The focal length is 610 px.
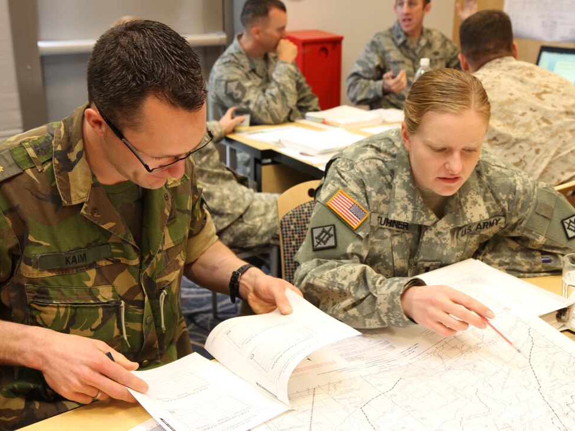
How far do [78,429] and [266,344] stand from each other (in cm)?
35

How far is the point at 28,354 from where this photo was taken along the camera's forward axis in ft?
3.45

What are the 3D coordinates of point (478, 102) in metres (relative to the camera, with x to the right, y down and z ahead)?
(0.45, -0.27, 1.44)

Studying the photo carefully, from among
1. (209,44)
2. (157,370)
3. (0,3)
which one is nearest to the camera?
(157,370)

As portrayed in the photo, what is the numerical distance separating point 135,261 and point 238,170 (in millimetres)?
2337

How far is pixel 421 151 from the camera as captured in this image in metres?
1.47

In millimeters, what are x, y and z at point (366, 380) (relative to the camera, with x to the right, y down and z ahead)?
(149, 312, 1145)

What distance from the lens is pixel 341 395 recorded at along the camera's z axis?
110cm

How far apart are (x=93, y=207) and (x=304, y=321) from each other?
1.56 ft

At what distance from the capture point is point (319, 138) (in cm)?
303

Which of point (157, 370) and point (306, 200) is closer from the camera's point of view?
point (157, 370)

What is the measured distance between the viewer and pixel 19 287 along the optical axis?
119 cm

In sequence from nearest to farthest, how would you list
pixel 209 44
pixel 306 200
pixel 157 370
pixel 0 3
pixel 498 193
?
pixel 157 370, pixel 498 193, pixel 306 200, pixel 0 3, pixel 209 44

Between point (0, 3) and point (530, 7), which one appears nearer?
point (0, 3)

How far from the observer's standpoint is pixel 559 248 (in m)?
1.62

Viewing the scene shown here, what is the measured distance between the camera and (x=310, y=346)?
42.1 inches

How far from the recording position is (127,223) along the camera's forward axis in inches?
51.8

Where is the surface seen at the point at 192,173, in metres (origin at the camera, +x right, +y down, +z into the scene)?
(-0.23, -0.10, 1.48)

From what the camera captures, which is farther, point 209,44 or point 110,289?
point 209,44

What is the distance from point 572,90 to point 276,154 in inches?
53.1

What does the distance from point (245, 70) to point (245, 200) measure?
138 cm

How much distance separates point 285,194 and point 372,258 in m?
0.51

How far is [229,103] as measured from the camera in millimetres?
3655
